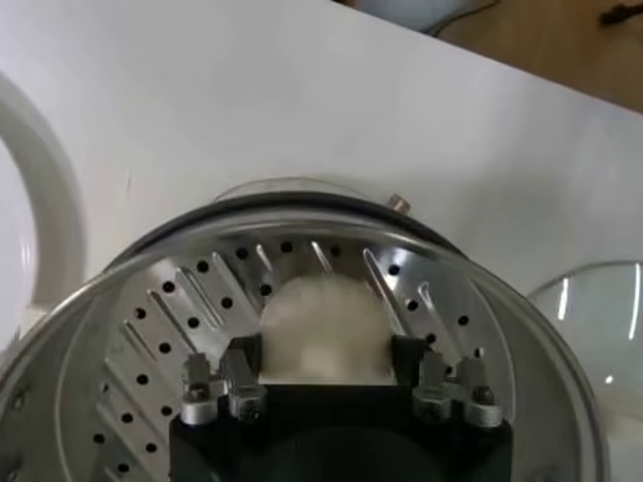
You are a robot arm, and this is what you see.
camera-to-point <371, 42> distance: 35.8 centimeters
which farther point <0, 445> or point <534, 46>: point <534, 46>
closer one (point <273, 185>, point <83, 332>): point <83, 332>
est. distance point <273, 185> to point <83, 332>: 19.4 centimeters
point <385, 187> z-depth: 38.9 centimeters
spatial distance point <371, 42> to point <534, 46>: 96.2 centimeters
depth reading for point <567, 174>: 40.6 centimeters
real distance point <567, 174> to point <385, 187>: 17.3 centimeters
